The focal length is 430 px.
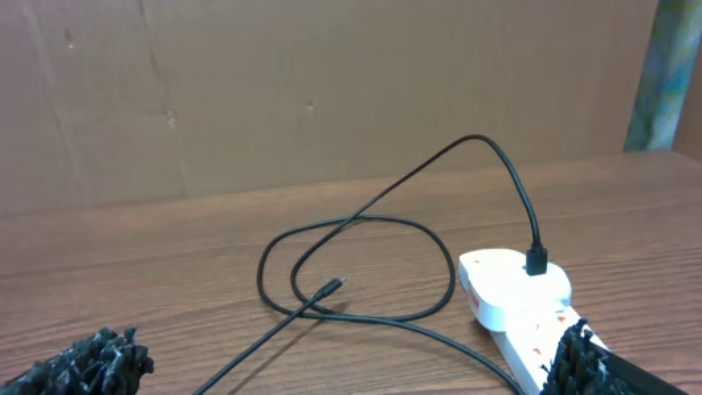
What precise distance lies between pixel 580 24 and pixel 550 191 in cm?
22.8

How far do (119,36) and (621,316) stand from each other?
619 mm

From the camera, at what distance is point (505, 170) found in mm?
623

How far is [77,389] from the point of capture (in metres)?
0.074

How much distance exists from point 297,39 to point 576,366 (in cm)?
53.5

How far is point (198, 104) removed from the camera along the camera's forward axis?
57.5cm

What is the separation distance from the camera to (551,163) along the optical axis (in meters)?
0.632

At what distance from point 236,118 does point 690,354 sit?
0.535 m

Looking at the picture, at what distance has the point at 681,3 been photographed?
571 mm

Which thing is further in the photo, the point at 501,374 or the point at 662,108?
the point at 662,108

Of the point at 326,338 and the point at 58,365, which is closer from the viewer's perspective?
the point at 58,365

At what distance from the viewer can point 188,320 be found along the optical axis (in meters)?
0.381

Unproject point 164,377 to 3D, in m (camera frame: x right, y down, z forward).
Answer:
(-0.142, 0.137, 0.325)

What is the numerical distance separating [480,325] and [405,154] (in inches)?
12.77

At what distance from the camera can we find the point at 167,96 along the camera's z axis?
0.568 m

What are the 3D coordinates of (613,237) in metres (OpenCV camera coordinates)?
(0.274, 0.042, 0.448)

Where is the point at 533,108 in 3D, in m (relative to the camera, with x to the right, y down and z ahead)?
(0.259, -0.127, 0.613)

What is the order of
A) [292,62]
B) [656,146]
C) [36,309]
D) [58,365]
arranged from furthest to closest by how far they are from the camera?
1. [656,146]
2. [292,62]
3. [36,309]
4. [58,365]

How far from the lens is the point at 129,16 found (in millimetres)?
525

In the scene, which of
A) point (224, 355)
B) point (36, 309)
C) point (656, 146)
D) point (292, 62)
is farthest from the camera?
point (656, 146)

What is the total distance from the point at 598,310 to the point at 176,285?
0.386 metres

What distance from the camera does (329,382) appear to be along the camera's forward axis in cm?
31.0
